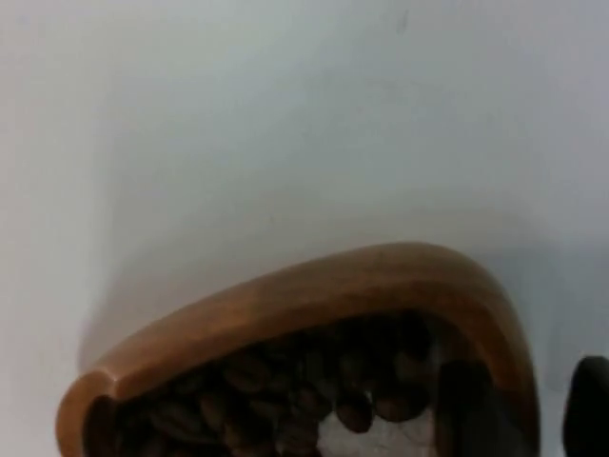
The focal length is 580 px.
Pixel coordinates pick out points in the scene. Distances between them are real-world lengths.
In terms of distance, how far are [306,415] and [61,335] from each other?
0.197 feet

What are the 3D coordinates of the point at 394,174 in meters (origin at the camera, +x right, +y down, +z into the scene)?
(0.020, -0.015, 0.127)

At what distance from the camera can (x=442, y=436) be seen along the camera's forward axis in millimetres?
111

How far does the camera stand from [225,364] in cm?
12.8

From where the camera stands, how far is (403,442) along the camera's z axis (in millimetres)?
132

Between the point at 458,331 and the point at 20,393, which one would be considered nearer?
the point at 458,331

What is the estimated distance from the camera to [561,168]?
0.412ft

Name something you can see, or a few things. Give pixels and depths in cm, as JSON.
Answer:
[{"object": "cup", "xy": [314, 296], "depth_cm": 11.0}]

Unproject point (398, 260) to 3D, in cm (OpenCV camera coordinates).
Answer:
(1.8, 0.3, 11.2)

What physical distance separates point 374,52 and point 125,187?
0.06 meters

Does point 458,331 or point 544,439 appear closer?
point 458,331

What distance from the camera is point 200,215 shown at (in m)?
0.13

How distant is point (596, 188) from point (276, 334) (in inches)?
2.98

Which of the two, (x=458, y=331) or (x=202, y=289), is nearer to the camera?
(x=458, y=331)

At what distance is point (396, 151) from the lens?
4.95 inches

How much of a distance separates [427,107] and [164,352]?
7.4cm

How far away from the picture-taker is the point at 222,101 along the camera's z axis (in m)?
0.12

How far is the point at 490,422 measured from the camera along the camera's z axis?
0.09m
